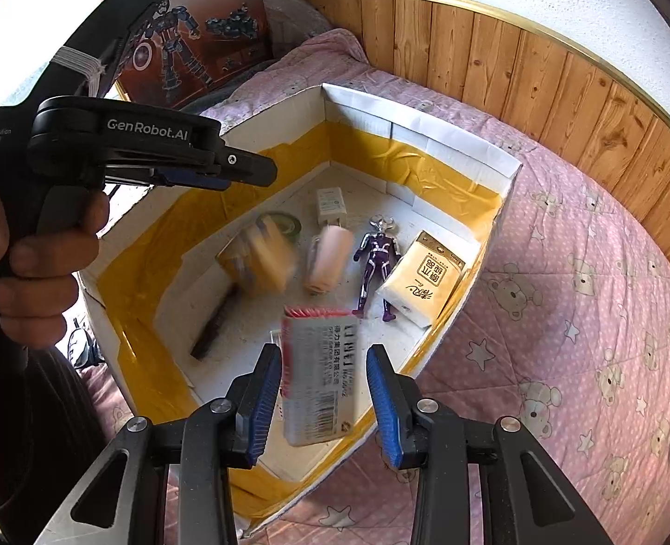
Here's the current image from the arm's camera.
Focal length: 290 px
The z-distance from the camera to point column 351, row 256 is 28.8 cm.
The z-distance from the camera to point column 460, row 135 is 21.0 cm.
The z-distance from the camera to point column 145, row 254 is 21.4 cm.
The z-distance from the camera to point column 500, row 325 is 24.3 cm.
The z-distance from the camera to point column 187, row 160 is 9.8 cm.
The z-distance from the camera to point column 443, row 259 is 24.8 cm.
